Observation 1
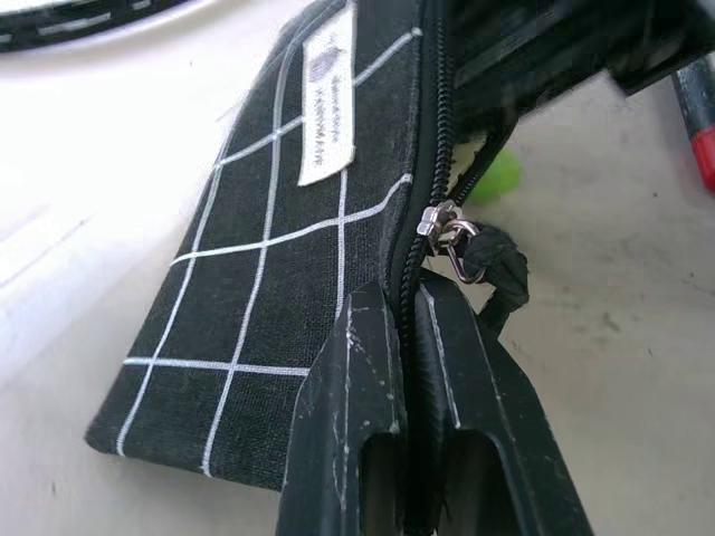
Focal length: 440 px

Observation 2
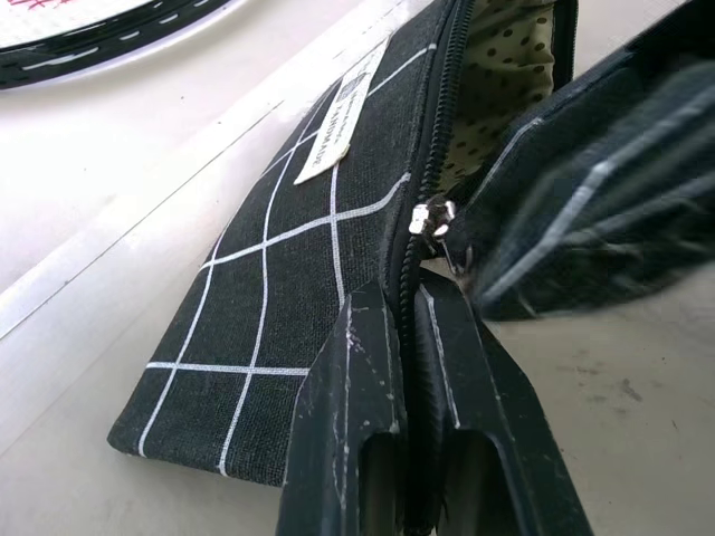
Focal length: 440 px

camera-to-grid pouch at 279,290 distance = 130 mm.
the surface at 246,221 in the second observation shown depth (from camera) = 166 mm.
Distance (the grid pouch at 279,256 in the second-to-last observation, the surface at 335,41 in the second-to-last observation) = 76 mm.
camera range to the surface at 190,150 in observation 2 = 224 mm.
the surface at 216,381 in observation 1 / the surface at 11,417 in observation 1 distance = 80 mm.
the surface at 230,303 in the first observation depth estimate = 138 mm.
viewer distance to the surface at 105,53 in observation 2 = 248 mm.
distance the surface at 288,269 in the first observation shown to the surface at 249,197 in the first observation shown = 46 mm.
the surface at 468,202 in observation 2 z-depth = 86 mm.
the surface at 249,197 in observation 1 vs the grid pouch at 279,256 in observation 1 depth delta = 27 mm.
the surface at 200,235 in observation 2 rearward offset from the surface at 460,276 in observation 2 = 112 mm.
